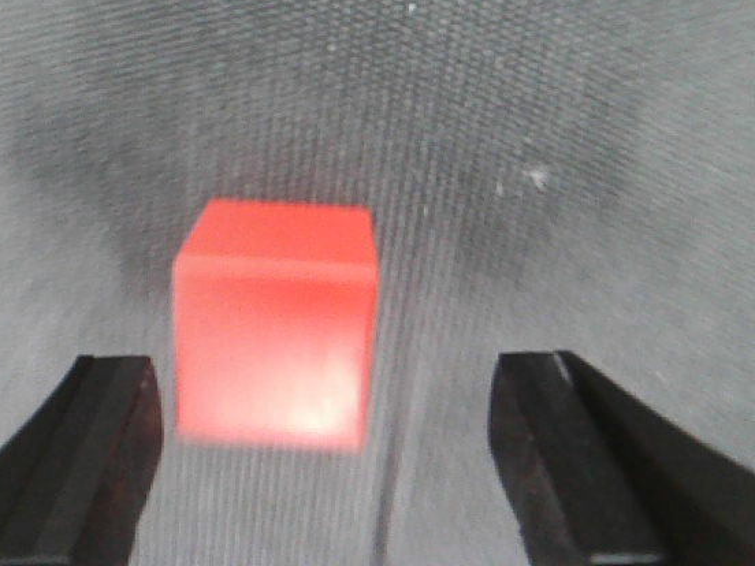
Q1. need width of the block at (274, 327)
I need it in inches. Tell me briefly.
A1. The real width of the block at (274, 327) is roughly 1.2 inches.

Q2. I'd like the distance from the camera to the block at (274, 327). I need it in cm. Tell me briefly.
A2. Looking through the camera, the block at (274, 327) is about 10.5 centimetres away.

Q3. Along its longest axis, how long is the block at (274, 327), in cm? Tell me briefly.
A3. Judging from the image, the block at (274, 327) is about 4.4 centimetres long.

